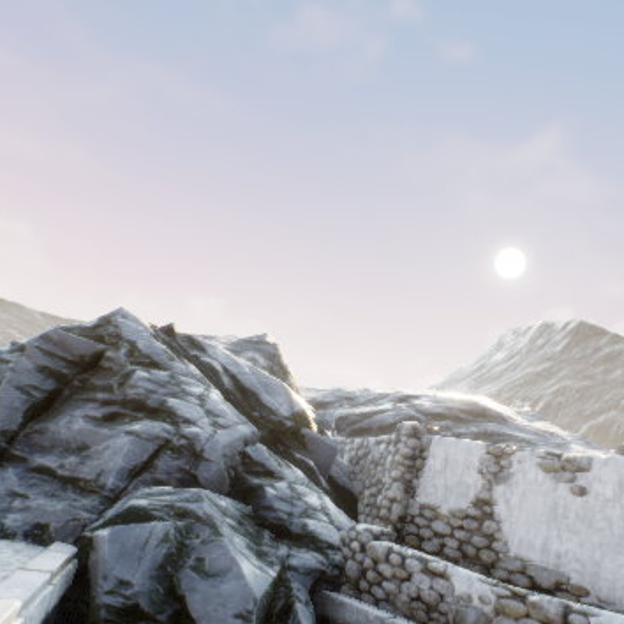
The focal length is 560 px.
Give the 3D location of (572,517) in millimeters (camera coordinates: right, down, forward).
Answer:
(3817, 3037, 7463)

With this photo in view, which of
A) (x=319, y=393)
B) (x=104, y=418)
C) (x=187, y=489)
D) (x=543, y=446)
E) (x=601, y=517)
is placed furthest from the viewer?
(x=319, y=393)

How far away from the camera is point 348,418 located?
810 inches

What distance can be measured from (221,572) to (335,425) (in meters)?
12.1

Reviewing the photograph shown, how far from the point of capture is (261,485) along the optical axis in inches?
410

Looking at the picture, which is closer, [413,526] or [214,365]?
[413,526]

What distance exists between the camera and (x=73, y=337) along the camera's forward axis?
1255cm

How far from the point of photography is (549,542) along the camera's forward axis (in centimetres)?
759

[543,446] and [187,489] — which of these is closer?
[187,489]

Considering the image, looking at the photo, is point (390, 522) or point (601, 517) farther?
point (390, 522)

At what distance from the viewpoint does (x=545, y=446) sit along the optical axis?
21169 mm

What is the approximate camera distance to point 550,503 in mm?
7806

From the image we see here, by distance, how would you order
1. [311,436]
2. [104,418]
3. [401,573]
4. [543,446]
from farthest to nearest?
[543,446], [311,436], [104,418], [401,573]

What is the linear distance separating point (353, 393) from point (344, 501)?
40.7 ft

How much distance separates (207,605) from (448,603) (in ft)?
11.7

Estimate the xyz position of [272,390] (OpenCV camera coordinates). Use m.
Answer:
(-0.84, 1.95, 13.42)

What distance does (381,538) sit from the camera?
367 inches

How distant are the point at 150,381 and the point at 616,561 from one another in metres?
8.78

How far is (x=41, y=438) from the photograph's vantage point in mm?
11538

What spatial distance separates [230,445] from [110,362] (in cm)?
336

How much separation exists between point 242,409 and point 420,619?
616cm

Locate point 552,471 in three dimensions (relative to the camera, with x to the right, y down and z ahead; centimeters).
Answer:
(372, 249, 798)

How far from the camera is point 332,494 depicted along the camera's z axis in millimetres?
11868
